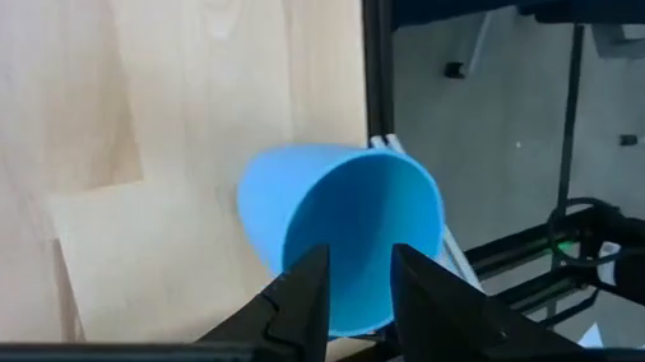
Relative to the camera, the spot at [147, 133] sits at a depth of 214 mm.
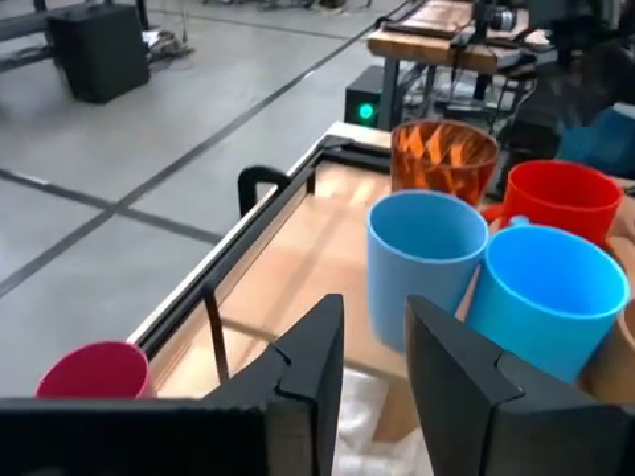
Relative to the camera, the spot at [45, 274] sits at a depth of 1871 mm.
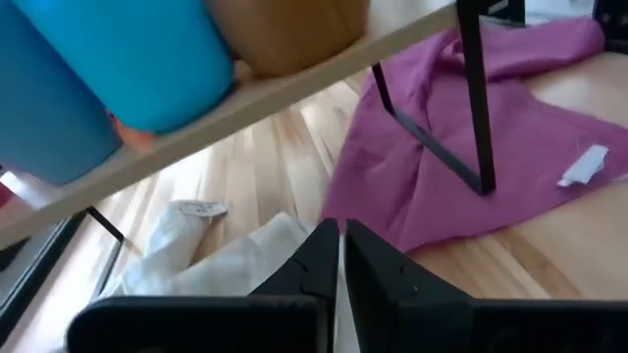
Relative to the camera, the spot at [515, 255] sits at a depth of 204 mm.
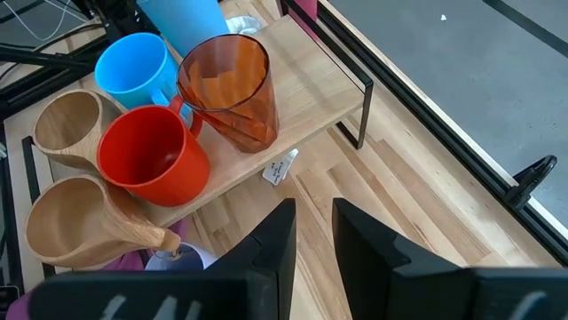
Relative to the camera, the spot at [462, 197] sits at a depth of 436 mm.
